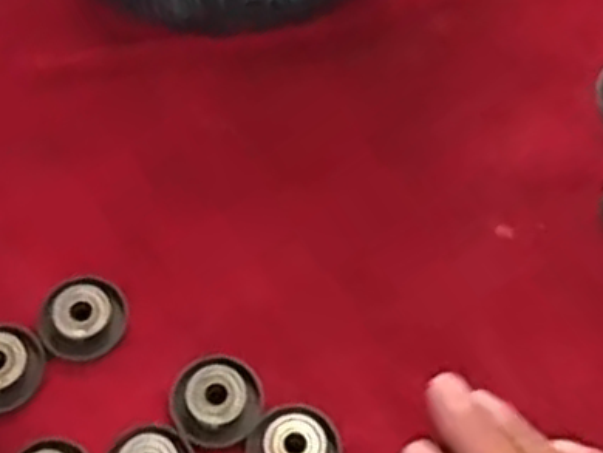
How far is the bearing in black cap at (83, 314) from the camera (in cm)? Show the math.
Endpoints: (39, 320), (127, 320)
Actual size ≈ 3.3 cm
Apparent size = 127 - 39 = 88 px
Focal length ≈ 1030 px
Distance from the camera = focal length * actual size / apparent size = 1030 * 3.3 / 88 = 38.6 cm
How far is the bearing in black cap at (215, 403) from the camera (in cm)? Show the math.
Endpoints: (214, 356), (214, 450)
Actual size ≈ 3.4 cm
Apparent size = 450 - 356 = 94 px
Distance from the camera = focal length * actual size / apparent size = 1030 * 3.4 / 94 = 37.3 cm
